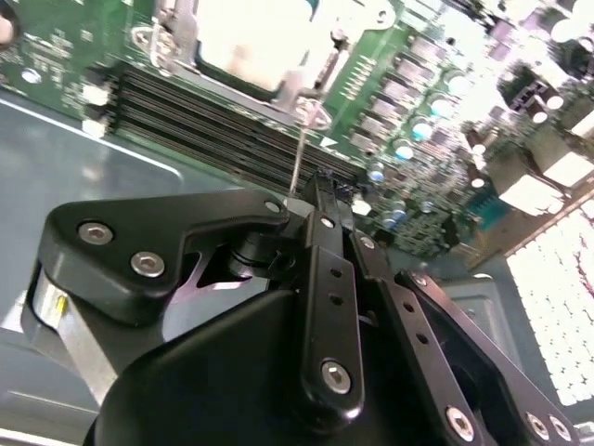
The thin metal locking lever at (299, 149) appears at a camera distance of 20.3 cm.
Of the spot at pixel (432, 169) and the silver cpu cover at (174, 32), the one nearer the lens is the silver cpu cover at (174, 32).
The distance between the lens and the spot at pixel (461, 70) is 16.5 cm.
Measured in 3D, the distance from the spot at pixel (235, 222) to the thin metal locking lever at (299, 149) is 11.4 cm.
The camera sees the spot at pixel (541, 283) at a depth of 17.0 cm.
Depth comparison of the spot at pixel (277, 67) and the spot at pixel (235, 222): the farther is the spot at pixel (277, 67).
The Euclidean distance from the spot at pixel (356, 282) to the silver cpu cover at (174, 32) measures 13.5 cm.
